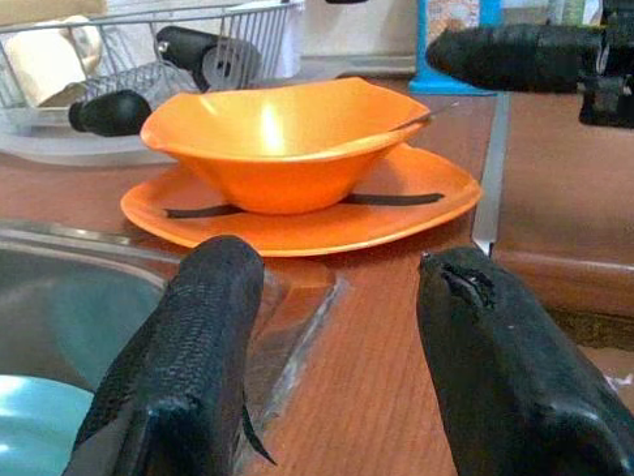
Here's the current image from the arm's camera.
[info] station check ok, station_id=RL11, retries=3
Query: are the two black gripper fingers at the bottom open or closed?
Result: open
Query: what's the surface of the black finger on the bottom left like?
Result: ridged and textured
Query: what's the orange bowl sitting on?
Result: an orange plate
Query: dist the point at [26, 428] to the point near [389, 200]? A rough figure will do.
Result: 0.29 m
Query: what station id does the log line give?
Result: the log line gives the station id as RL11.
